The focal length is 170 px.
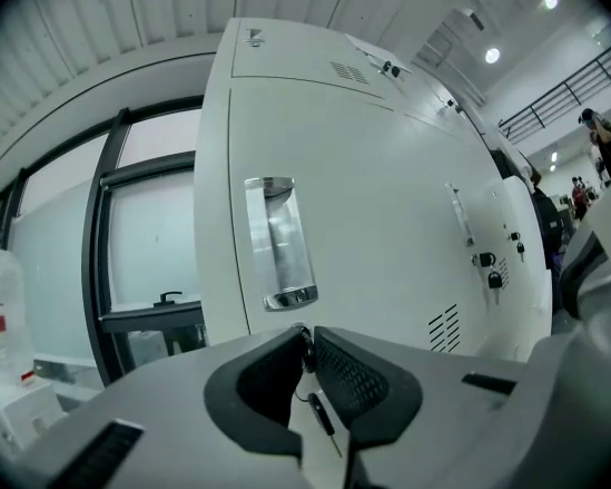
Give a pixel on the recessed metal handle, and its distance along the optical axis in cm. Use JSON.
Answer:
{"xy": [278, 242], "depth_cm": 13.3}

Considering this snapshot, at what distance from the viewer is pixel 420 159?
0.702 feet

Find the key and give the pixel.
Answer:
(308, 353)

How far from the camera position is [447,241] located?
19.2 centimetres

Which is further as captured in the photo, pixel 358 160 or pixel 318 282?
pixel 358 160

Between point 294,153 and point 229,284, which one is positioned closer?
point 229,284

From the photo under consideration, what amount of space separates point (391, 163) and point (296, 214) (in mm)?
150

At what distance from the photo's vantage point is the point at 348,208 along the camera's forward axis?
0.157 m

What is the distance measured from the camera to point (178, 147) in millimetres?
888

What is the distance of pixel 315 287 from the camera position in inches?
5.22

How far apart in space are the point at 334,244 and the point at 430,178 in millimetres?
201

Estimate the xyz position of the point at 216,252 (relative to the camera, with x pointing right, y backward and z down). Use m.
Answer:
(-0.067, -0.119, 0.006)

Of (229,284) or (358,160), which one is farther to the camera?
(358,160)

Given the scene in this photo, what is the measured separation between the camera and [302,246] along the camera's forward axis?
0.137 metres

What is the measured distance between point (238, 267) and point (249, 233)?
0.028 meters

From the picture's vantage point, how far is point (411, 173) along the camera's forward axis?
0.198m

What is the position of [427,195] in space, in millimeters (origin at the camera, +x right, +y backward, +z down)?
(169, -199, -69)

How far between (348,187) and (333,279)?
9.2cm

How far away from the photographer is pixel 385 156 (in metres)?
0.191
